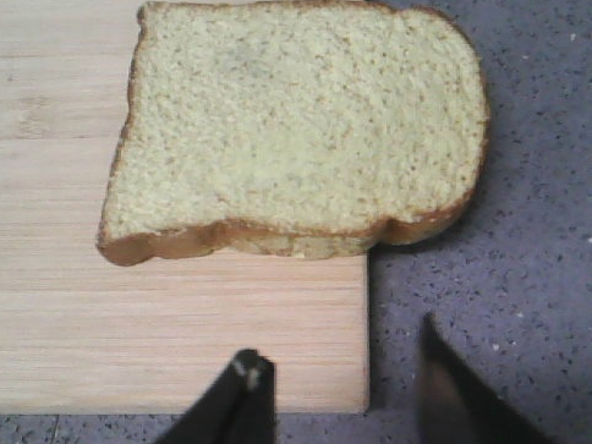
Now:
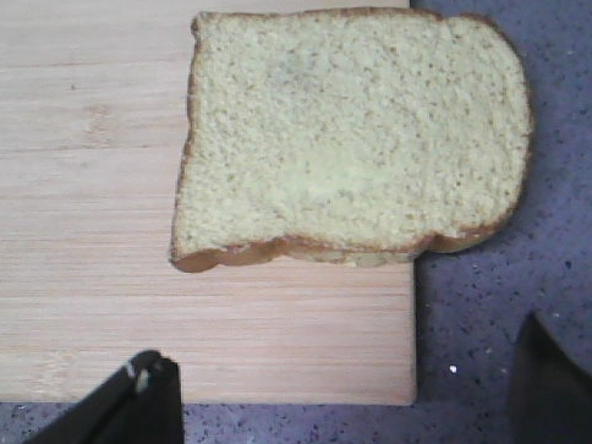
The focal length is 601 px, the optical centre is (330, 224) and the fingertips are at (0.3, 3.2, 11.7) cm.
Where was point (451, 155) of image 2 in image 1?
[405, 141]
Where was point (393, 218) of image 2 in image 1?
[344, 202]
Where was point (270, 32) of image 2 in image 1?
[220, 21]
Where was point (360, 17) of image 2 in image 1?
[312, 9]
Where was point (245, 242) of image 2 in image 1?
[182, 226]
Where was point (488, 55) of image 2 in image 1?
[442, 46]
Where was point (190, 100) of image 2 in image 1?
[131, 86]
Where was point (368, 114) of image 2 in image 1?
[319, 100]
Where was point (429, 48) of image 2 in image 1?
[383, 38]
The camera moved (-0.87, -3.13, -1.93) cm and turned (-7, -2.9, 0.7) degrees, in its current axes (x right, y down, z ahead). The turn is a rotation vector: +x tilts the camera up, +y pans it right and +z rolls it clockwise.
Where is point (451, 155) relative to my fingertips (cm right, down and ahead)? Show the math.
In image 1: (405, 141)
Lens distortion: small
Corrected for the turn = (405, 141) rotated by (7, 2.9, -0.7) degrees = (437, 62)
Parallax in y = 62 - 155 = -93 px
Pixels from centre = 62 - 224 = -162 px
Depth = (focal length * move down - pixels from centre * move ahead) / parallax = (601 * (-3.13) - (-162) * (-1.93)) / (-93) = (-1881.13 - 312.66) / (-93) = -2193.79 / (-93) = 23.6 cm
Right of the camera = (x - centre x) * depth / focal length = (451 - 330) * 23.6 / 601 = 4.8 cm
Down from the camera = (y - centre y) * depth / focal length = (155 - 224) * 23.6 / 601 = -2.7 cm
From the fingertips = (right, down, depth) - fingertips = (4.8, -2.7, 23.6) - (0.3, 3.2, 11.7) = (4.5, -5.9, 11.9) cm
Would closing now pinch that exact spot? no
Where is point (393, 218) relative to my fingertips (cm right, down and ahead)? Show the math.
In image 1: (344, 202)
Lens distortion: small
Corrected for the turn = (344, 202) rotated by (7, 2.9, -0.7) degrees = (374, 127)
Parallax in y = 127 - 218 = -91 px
Pixels from centre = 127 - 224 = -97 px
Depth = (focal length * move down - pixels from centre * move ahead) / parallax = (601 * (-3.13) - (-97) * (-1.93)) / (-91) = (-1881.13 - 187.21) / (-91) = -2068.34 / (-91) = 22.7 cm
Right of the camera = (x - centre x) * depth / focal length = (393 - 330) * 22.7 / 601 = 2.4 cm
Down from the camera = (y - centre y) * depth / focal length = (218 - 224) * 22.7 / 601 = -0.2 cm
From the fingertips = (right, down, depth) - fingertips = (2.4, -0.2, 22.7) - (0.3, 3.2, 11.7) = (2.1, -3.4, 11.0) cm
Would closing now pinch that exact spot? no
